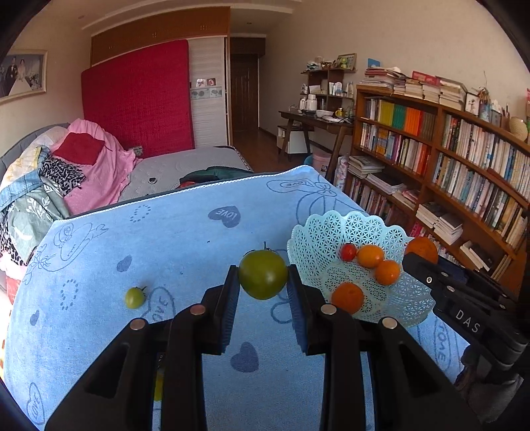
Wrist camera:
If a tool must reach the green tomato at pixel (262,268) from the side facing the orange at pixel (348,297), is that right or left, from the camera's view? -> right
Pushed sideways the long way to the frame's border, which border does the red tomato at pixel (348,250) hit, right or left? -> left
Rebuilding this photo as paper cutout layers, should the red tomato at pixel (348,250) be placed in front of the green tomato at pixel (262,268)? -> no
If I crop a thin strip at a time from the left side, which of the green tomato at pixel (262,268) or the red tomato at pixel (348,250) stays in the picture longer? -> the red tomato
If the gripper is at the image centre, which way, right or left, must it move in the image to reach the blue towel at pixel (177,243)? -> left
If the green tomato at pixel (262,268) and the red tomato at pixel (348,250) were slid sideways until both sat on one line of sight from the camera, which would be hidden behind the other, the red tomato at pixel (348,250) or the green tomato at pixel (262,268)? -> the red tomato
